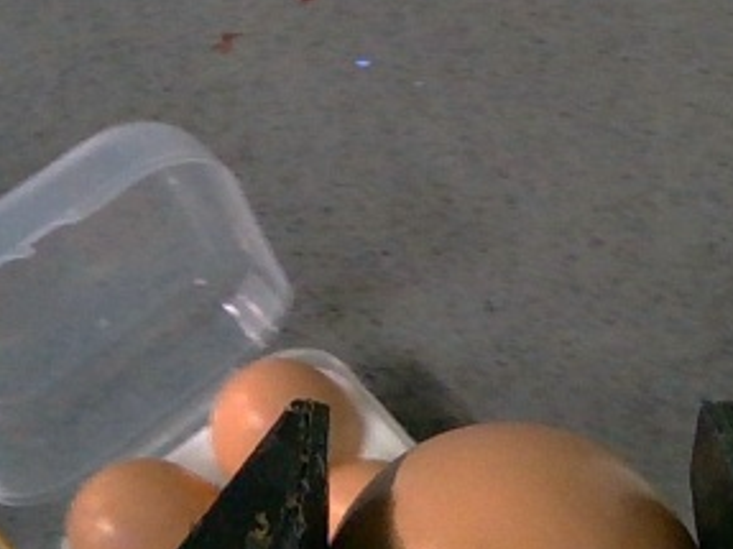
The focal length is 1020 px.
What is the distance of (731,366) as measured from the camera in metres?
0.310

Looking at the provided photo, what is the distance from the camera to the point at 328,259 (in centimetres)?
38.5

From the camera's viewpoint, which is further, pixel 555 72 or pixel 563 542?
pixel 555 72

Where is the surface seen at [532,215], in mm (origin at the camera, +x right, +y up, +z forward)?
(61, 22, 369)

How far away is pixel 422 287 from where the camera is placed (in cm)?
36.4

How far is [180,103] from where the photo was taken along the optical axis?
46.3 centimetres

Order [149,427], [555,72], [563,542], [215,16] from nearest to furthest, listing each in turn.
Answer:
[563,542] → [149,427] → [555,72] → [215,16]

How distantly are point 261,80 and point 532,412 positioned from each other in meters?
0.214

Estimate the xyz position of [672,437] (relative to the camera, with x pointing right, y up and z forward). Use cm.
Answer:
(9.1, -4.8, 30.2)

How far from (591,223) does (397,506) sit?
0.919 feet

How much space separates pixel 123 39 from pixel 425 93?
0.559ft

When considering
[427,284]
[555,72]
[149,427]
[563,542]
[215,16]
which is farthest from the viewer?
[215,16]

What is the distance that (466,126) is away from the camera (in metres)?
0.408

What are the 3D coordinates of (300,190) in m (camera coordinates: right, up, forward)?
(-0.026, 0.034, 0.410)

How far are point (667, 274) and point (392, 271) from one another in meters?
0.098

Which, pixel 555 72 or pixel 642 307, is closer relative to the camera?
pixel 642 307

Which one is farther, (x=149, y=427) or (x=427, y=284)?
(x=427, y=284)

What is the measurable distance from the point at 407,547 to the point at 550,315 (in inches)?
10.17

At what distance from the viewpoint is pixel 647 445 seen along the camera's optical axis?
303mm

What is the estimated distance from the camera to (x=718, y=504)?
0.088 meters

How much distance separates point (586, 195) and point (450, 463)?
0.286 metres

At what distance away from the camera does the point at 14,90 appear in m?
0.502

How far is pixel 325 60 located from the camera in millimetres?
457
